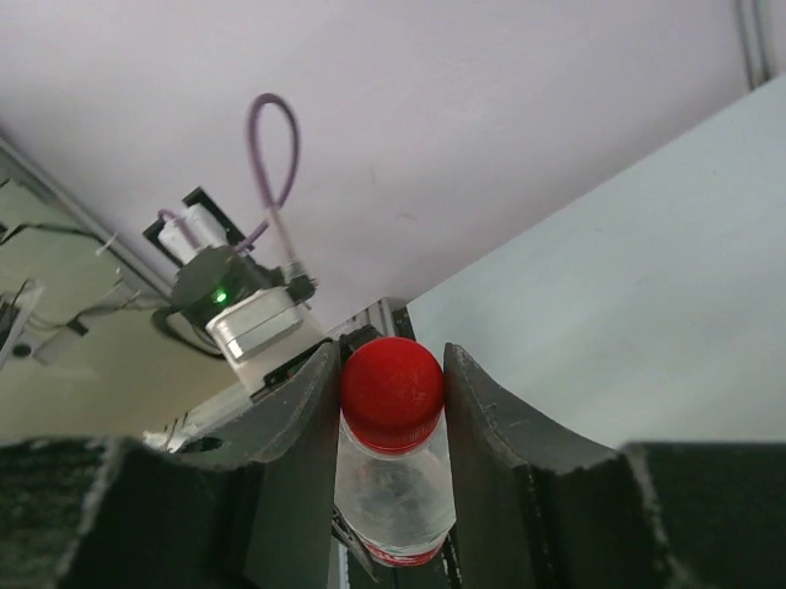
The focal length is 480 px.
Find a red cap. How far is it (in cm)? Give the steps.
Location: (391, 379)
Edges: (392, 338), (392, 453)
Apparent size = 453 - 338 = 115 px
Physical size ≈ 3.3 cm
Distance = focal length * physical size / apparent size = 480 * 3.3 / 115 = 13.8 cm
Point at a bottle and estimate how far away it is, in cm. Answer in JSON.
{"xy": [394, 485], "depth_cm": 19.8}
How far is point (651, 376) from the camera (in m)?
0.51
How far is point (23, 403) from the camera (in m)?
0.93
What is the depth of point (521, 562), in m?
0.06
